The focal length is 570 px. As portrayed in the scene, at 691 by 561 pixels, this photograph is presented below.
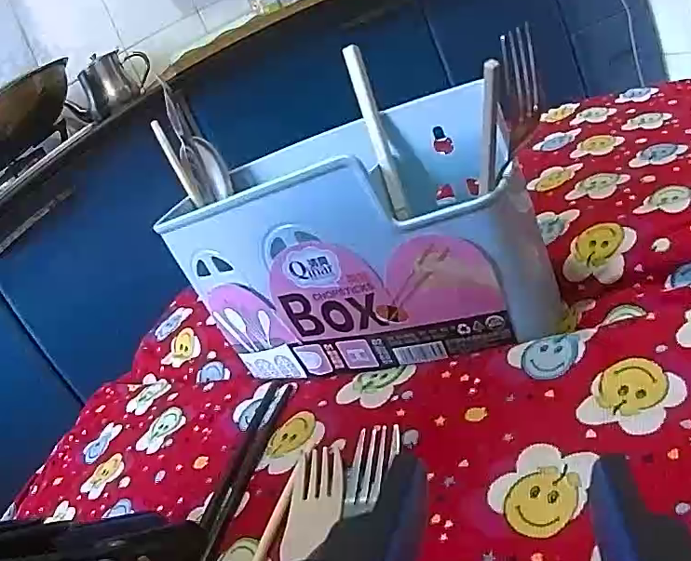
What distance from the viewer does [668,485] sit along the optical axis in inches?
5.71

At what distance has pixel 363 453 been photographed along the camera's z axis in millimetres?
233

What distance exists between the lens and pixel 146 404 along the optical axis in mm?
389

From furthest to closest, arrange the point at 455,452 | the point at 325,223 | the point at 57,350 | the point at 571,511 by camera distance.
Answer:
the point at 57,350
the point at 325,223
the point at 455,452
the point at 571,511

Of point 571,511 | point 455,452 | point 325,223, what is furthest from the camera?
point 325,223

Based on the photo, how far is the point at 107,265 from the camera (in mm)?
806

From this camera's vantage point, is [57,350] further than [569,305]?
Yes

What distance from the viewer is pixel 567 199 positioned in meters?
0.331

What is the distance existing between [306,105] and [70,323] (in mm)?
500

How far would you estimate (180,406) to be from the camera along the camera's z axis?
36.1 centimetres

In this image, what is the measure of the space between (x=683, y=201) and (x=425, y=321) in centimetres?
15.4

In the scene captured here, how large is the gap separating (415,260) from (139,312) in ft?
2.282

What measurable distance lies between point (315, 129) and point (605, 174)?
0.658 meters

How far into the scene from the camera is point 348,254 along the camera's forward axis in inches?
10.01

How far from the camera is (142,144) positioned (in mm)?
801

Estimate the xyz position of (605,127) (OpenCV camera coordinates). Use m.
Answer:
(0.198, -0.125, 0.405)

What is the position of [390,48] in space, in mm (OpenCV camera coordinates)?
(62, -414, 967)

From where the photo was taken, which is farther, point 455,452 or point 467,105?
point 467,105

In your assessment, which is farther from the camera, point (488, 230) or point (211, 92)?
point (211, 92)

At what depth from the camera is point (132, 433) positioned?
0.367 m

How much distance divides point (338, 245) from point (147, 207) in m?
0.650

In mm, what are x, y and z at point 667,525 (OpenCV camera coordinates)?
(53, 42, 79)

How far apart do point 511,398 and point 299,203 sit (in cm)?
12.3
